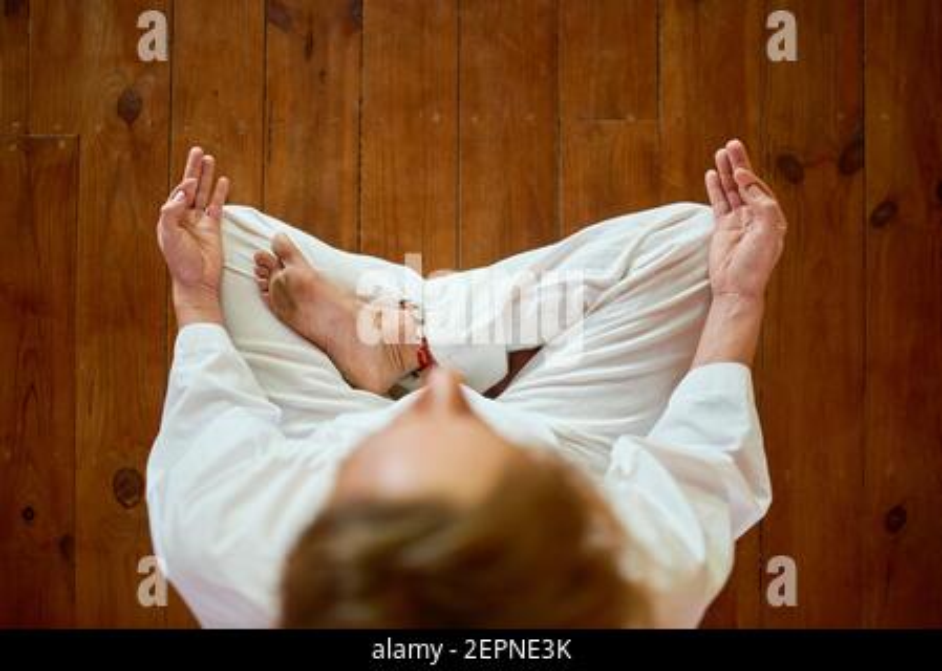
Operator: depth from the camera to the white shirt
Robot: Roughly 1.46 m.
